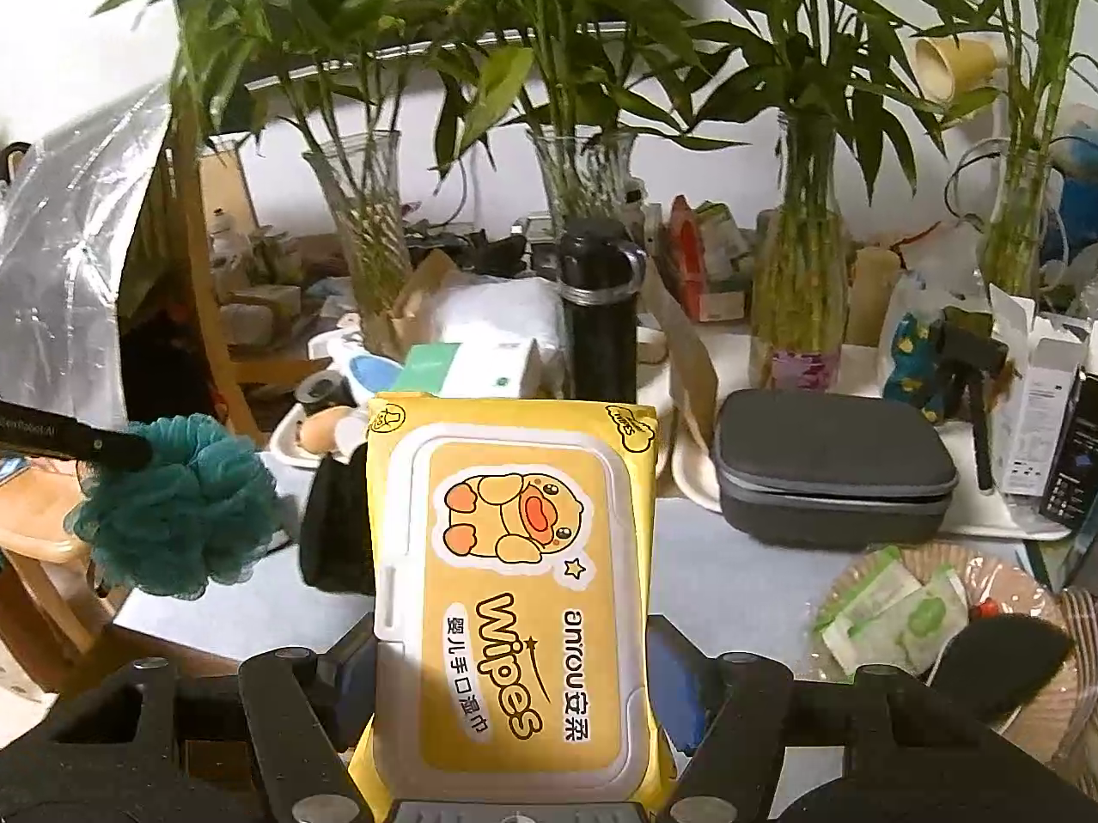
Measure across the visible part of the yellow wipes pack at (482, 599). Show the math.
Real size ≈ 5.0 cm
Edge pixels: (376, 602), (649, 596)
Size in the image = √((649 - 376)² + (602 - 596)²) = 273 px
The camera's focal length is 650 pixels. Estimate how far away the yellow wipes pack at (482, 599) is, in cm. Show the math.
Depth = focal length · real size / size in the image = 650 · 5.0 / 273 = 11.9 cm
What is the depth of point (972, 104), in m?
0.40
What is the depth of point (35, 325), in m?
0.71
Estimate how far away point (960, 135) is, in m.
0.77
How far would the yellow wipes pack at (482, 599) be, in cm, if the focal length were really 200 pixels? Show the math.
Depth = focal length · real size / size in the image = 200 · 5.0 / 273 = 3.7 cm
